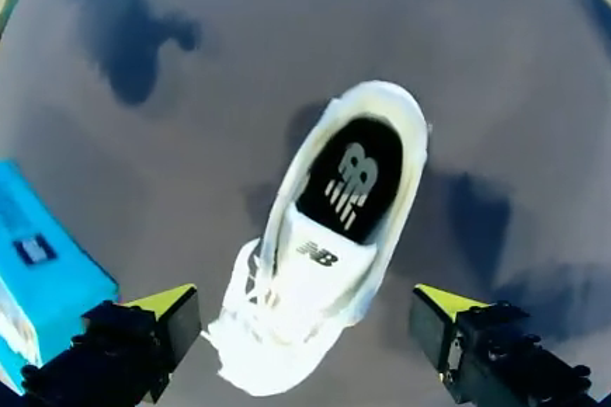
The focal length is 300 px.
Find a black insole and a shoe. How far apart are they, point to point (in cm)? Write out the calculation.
Black insole: pixel (347, 195), depth ≈ 21.3 cm
Shoe: pixel (306, 279), depth ≈ 16.4 cm
Difference across the image ≈ 5.4 cm
Depth difference = 21.3 - 16.4 = 4.9 cm
Distance = sqrt(difference across the image^2 + depth difference^2) = sqrt(5.4^2 + 4.9^2) = 7.3 cm
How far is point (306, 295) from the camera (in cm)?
16.7
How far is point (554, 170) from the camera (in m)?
0.221
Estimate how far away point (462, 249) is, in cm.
24.1
